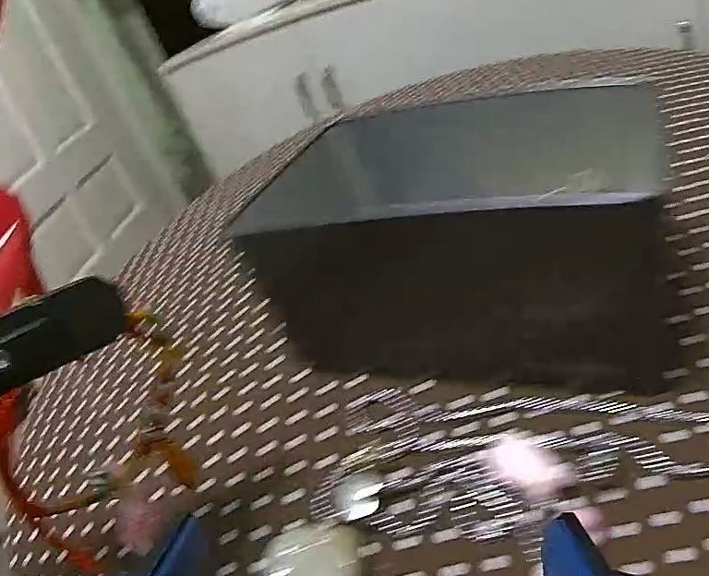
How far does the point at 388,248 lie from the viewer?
0.17 metres

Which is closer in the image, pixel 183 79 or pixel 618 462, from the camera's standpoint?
pixel 618 462

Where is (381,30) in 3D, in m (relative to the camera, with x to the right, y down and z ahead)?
(0.047, -0.491, 1.001)

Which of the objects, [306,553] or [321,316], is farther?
[321,316]

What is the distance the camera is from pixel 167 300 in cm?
32.3

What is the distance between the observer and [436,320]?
6.97 inches

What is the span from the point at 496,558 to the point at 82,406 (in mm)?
225

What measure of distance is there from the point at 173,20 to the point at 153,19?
118 mm

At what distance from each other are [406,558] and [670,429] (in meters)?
0.09

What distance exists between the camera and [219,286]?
1.025ft

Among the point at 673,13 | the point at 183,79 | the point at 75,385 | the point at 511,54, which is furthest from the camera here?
the point at 183,79

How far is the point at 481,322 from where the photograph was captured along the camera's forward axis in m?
0.17

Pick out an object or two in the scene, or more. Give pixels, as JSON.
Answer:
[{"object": "silver chain", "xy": [480, 509]}]

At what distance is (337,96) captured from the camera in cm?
113.4

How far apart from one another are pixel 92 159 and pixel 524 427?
217.7 centimetres

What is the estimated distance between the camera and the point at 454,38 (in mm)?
955

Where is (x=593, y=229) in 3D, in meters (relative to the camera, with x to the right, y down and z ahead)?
(0.059, -0.016, 0.132)

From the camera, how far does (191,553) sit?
0.09m
